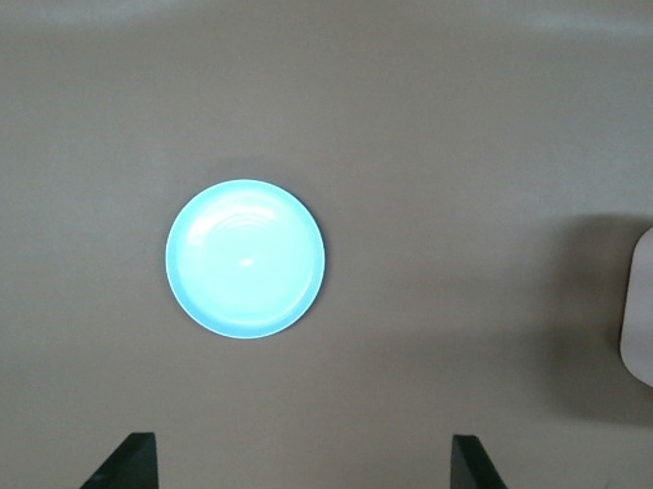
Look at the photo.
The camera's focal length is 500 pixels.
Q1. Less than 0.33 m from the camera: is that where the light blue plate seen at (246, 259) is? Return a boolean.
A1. false

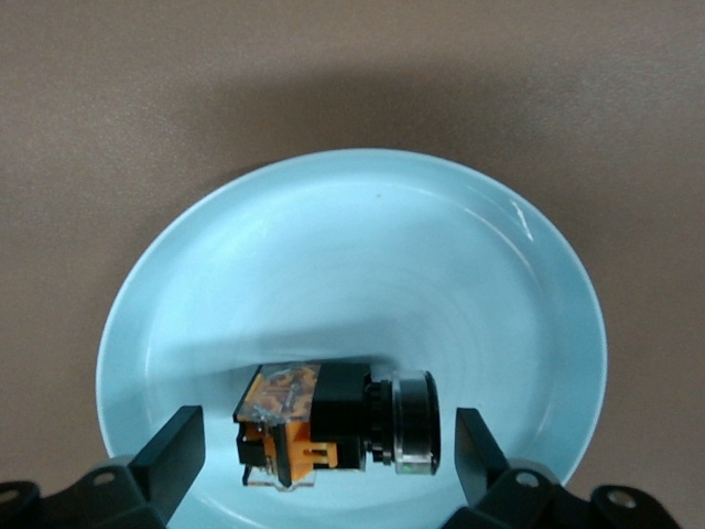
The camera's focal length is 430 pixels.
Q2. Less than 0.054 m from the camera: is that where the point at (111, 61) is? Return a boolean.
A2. false

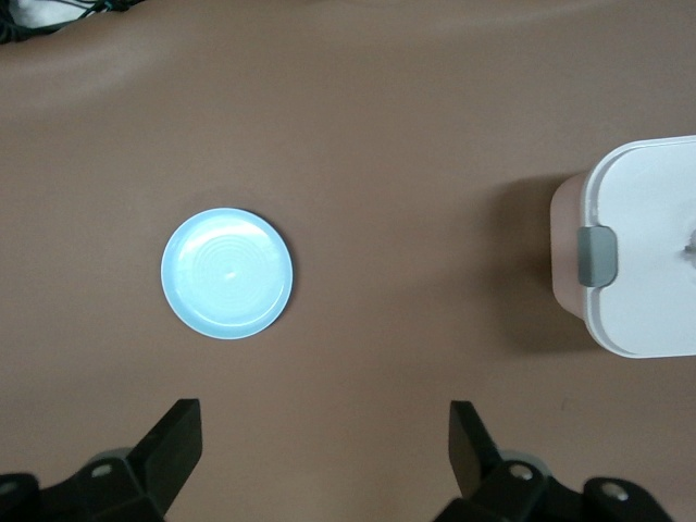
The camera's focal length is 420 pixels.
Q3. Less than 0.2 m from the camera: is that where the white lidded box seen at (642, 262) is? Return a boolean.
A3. false

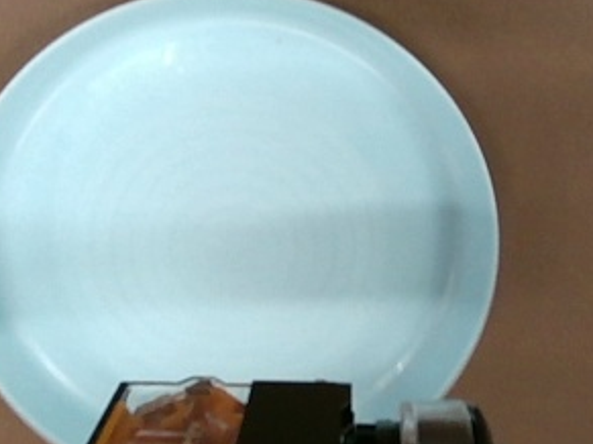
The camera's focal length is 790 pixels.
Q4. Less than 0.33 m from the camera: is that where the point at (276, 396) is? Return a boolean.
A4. true

